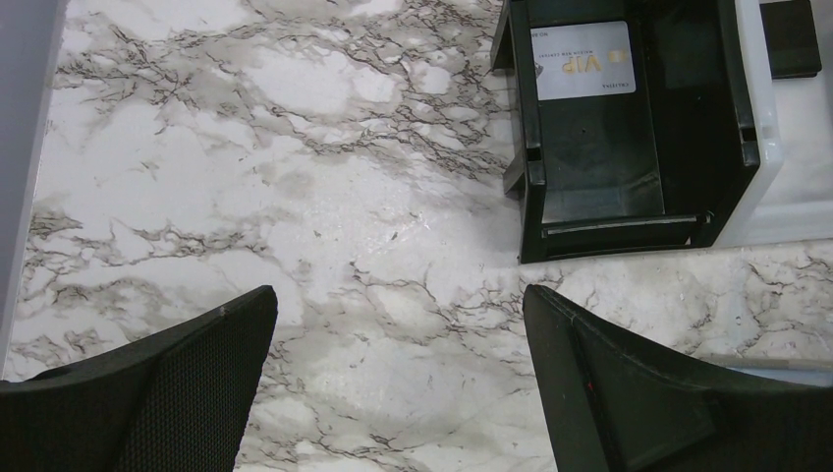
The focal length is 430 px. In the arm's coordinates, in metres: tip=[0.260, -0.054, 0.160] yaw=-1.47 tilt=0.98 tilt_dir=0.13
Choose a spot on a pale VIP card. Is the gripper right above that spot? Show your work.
Pale VIP card: at (583, 74)
Where the gripper would land: (418, 291)
Offset right in the picture ≈ 0.118 m
Offset up in the picture ≈ 0.153 m
Picture right, in the arm's axes = (cos(yaw), sin(yaw)) = (cos(-1.47), sin(-1.47)) = (0.101, -0.995)
Picture up, in the arm's axes = (-sin(yaw), cos(yaw)) = (0.995, 0.101)
Move = offset right × picture right + offset up × picture up = 0.118 × (0.101, -0.995) + 0.153 × (0.995, 0.101) = (0.164, -0.102) m
Goal = tip + move = (0.260, -0.054) + (0.164, -0.102) = (0.424, -0.156) m
Length of the move = √(0.164² + (-0.102)²) = 0.193 m
Lined up (within 0.02 m)? 0.193 ≥ 0.02, so no
